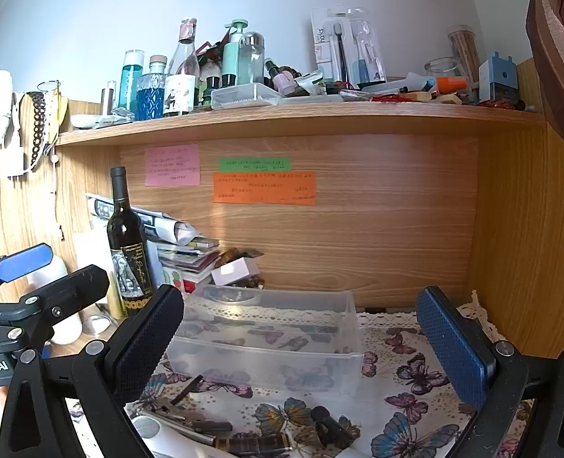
Ranking the surface at (459, 332) and the surface at (534, 187) by depth, the farther comes out as the surface at (534, 187).
Comparing how far the surface at (143, 292) and the surface at (296, 447) are from the camera, the farther is the surface at (143, 292).
From where the picture was taken, the surface at (268, 6) is about 44.0 centimeters away.
Straight-line distance, the surface at (143, 292) to the surface at (296, 447): 33.9 centimeters.
Given the surface at (234, 163) and the surface at (224, 43), the farther one from the lens is the surface at (234, 163).
The estimated distance from the surface at (459, 332) to the surface at (534, 187) is 32.2 centimeters.
